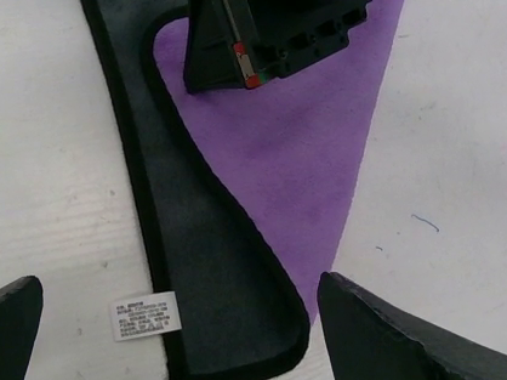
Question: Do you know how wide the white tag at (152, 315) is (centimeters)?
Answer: approx. 2.0 centimeters

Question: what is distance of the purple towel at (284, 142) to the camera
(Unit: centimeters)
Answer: approx. 30.4 centimeters

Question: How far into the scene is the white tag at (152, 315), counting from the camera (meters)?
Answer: approx. 0.254 meters

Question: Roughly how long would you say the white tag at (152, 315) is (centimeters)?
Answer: approx. 3.5 centimeters

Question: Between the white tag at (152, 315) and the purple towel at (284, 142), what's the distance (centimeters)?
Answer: approx. 13.6 centimeters

